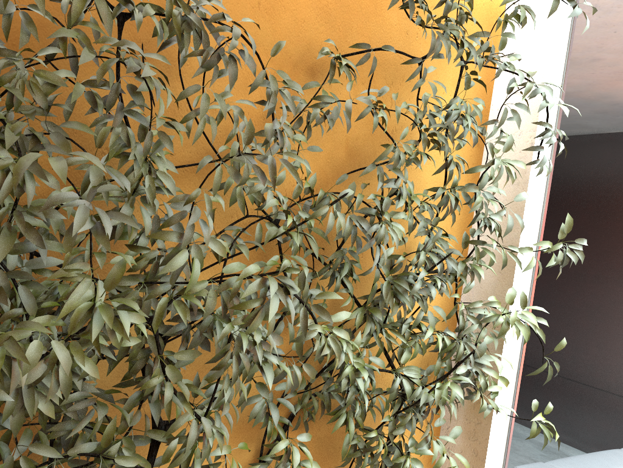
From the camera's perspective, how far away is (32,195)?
108 cm

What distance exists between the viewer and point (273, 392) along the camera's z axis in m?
1.89

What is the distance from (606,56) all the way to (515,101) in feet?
5.32

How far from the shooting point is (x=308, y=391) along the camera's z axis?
6.01 feet

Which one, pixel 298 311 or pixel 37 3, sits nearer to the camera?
pixel 37 3

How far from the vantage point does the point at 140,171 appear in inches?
52.5

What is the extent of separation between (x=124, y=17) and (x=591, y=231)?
5037mm

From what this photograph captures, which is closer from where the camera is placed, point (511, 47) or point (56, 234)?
point (56, 234)

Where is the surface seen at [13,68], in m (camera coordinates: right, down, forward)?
(-0.65, -0.36, 1.18)

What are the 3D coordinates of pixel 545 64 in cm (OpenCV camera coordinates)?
(95, -68, 218)

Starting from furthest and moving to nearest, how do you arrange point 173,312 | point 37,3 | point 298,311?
point 298,311, point 173,312, point 37,3

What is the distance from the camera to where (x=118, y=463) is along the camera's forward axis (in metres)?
1.22

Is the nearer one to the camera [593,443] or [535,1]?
[535,1]

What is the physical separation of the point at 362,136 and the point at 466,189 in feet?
1.41

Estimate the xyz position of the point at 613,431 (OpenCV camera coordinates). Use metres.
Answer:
(2.69, 1.76, 4.81)

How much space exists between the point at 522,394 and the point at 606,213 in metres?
2.01

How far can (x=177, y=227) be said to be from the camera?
1.47m

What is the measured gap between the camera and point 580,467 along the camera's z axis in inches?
105

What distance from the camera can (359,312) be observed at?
181 centimetres

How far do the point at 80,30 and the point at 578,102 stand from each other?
167 inches

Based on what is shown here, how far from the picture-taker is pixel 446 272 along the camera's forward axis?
1.94m

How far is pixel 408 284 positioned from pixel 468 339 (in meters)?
0.34

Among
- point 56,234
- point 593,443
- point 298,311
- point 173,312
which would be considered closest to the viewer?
point 173,312
